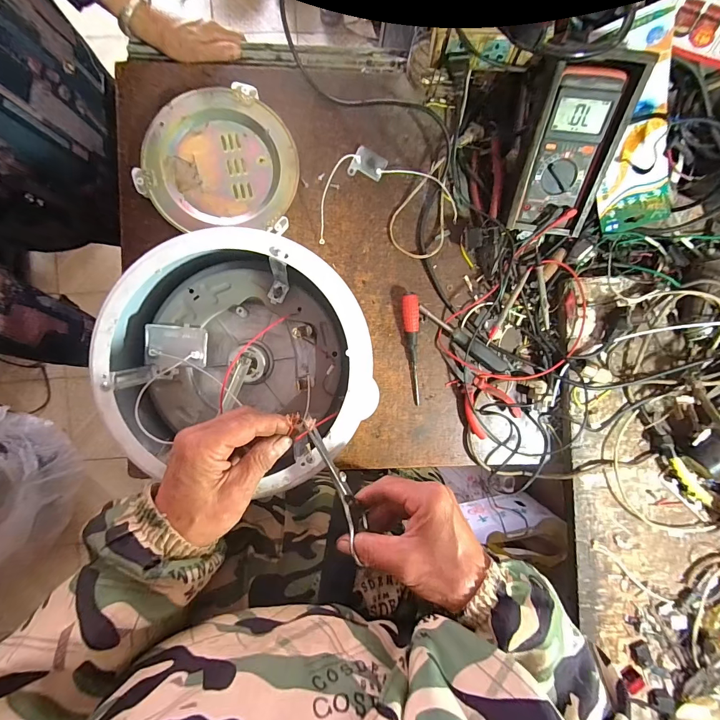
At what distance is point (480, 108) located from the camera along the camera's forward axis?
0.538m

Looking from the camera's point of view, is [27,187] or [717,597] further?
[717,597]

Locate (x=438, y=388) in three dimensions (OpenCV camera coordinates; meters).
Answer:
(0.120, 0.043, 0.547)

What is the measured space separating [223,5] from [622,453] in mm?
1735

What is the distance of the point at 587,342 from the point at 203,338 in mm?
522

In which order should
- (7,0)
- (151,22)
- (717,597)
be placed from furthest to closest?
(717,597), (151,22), (7,0)

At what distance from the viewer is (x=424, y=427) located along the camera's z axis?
549mm

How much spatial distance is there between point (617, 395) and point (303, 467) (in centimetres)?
48.2

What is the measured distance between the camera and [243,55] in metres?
0.516

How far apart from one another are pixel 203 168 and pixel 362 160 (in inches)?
8.81

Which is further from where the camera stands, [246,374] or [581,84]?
[581,84]

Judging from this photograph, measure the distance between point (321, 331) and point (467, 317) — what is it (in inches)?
10.03

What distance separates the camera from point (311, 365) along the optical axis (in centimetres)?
39.6

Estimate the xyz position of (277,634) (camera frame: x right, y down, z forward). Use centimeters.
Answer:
(-5.4, 17.8, 23.3)

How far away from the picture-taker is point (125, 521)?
0.874ft

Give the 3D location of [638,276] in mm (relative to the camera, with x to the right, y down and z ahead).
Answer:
(417, -126, 540)

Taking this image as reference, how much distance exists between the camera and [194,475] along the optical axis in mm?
264

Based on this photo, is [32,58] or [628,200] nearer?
[32,58]

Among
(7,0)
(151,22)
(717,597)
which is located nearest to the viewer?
(7,0)

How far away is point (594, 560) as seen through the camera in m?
0.535

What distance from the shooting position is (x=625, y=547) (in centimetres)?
54.0

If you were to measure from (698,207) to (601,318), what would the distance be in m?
0.199

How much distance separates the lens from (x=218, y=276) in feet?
1.238
